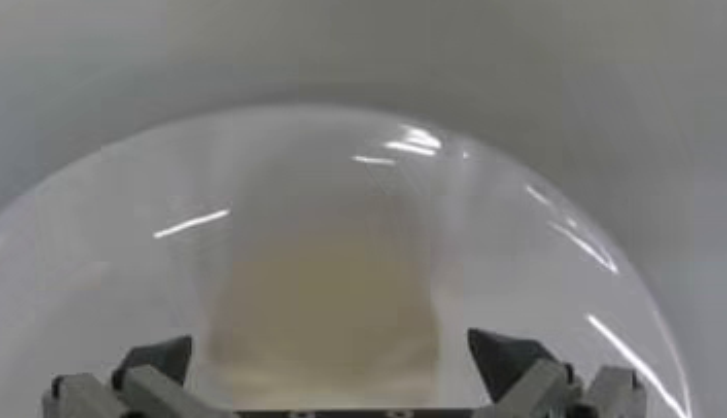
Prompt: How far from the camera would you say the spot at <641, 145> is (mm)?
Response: 288 millimeters

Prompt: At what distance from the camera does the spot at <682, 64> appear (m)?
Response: 0.291 meters

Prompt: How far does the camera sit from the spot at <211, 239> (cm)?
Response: 23.4 centimeters

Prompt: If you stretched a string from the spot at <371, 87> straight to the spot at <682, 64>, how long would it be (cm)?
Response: 13.3 centimeters

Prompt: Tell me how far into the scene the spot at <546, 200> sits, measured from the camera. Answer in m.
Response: 0.249 meters

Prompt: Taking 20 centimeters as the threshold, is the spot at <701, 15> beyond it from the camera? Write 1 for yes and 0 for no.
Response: 1

